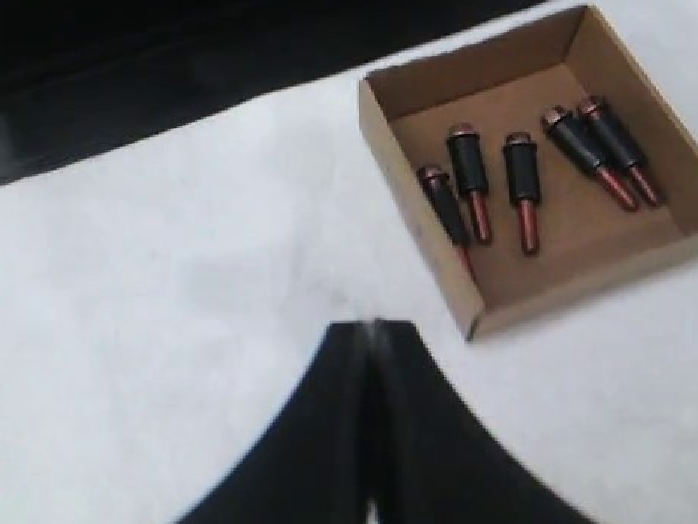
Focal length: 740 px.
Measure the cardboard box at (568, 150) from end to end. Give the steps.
True size ≈ 15.4 cm
Endpoints: (402, 213), (673, 112)
Apparent size = √((673 − 402)² + (213 − 112)²) = 289 px
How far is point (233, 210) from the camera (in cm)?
43.0
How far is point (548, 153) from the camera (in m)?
0.443
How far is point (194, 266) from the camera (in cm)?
41.3
